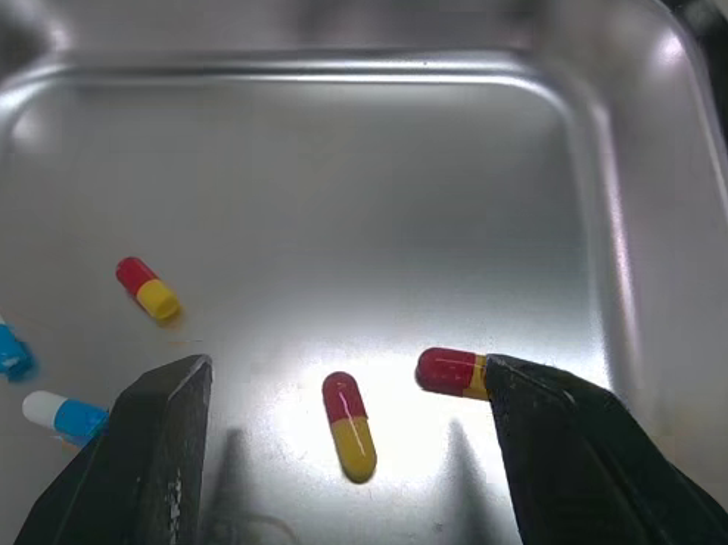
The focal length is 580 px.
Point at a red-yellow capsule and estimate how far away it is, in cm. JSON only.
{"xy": [345, 410], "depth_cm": 11.9}
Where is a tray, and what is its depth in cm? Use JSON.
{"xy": [372, 164], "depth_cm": 14.9}
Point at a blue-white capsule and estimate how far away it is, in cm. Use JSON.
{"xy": [5, 354], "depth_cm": 12.6}
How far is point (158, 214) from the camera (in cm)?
14.8
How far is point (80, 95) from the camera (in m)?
0.168
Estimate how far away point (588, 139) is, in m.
0.146
